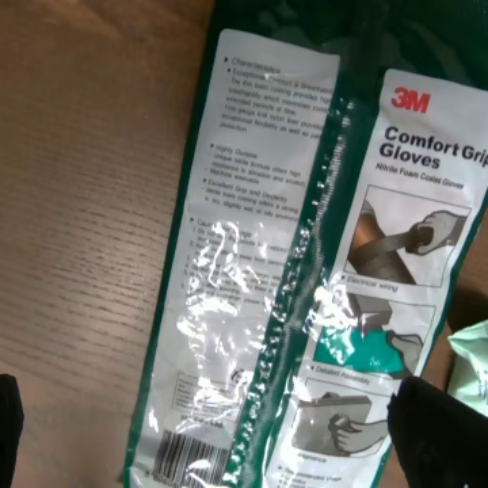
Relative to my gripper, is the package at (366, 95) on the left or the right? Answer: right
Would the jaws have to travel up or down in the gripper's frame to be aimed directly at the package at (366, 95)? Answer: up
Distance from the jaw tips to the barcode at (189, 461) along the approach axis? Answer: 0.085 meters
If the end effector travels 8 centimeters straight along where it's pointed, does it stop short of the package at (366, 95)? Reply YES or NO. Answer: YES
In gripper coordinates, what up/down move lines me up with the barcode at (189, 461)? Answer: 0.130 meters down
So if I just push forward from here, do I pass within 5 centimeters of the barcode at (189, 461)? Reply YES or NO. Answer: NO
